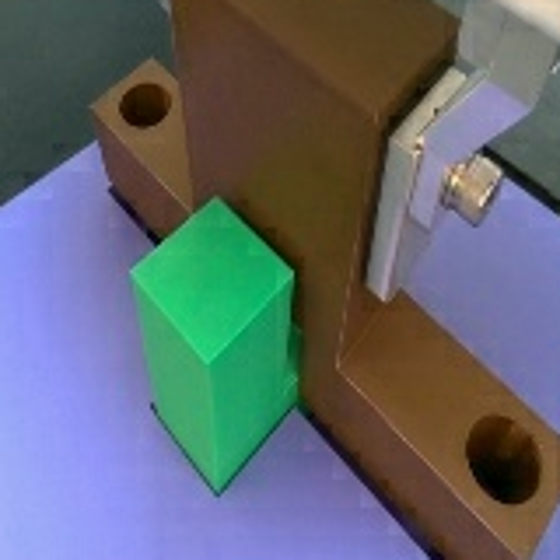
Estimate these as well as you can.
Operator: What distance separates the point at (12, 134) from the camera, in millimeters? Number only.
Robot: 286
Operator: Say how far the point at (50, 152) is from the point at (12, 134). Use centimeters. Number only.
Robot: 2.3
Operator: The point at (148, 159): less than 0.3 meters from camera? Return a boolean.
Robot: True
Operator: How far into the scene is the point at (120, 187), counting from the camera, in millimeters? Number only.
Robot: 215
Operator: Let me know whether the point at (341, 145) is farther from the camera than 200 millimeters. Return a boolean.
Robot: False
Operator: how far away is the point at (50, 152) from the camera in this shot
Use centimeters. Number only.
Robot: 30.5
